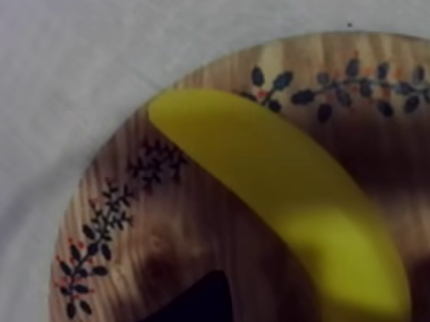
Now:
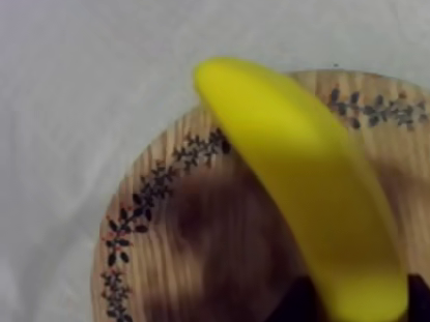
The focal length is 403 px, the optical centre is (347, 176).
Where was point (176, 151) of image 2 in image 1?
[131, 164]
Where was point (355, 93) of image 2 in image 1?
[383, 64]
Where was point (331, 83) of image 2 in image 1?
[345, 50]
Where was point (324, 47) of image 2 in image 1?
[331, 1]
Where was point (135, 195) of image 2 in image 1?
[85, 227]
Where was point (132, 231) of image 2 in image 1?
[89, 274]
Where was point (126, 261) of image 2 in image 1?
[89, 312]
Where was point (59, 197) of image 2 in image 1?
[4, 232]
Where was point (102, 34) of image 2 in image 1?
[34, 16]
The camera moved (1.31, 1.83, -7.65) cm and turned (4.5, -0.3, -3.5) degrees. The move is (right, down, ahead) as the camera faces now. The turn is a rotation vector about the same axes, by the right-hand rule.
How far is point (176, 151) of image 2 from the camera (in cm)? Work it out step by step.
Same point in image 1: (131, 164)
Lens distortion: too large to triangulate
Depth by eye ≈ 23.3 cm
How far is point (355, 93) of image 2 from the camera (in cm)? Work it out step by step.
Same point in image 1: (383, 64)
Lens distortion: small
With the camera's turn undone = (383, 64) rotated by (-4.5, 0.3, 3.5) degrees = (390, 100)
Disparity in x = 390 - 355 = 35 px
Pixels from centre = 390 - 347 = 43 px
Depth = (focal length * move right - pixels from centre * move ahead) / disparity = (403 * 1.31 - 43 * (-7.65)) / 35 = (527.93 - (-328.95)) / 35 = 856.88 / 35 = 24.5 cm
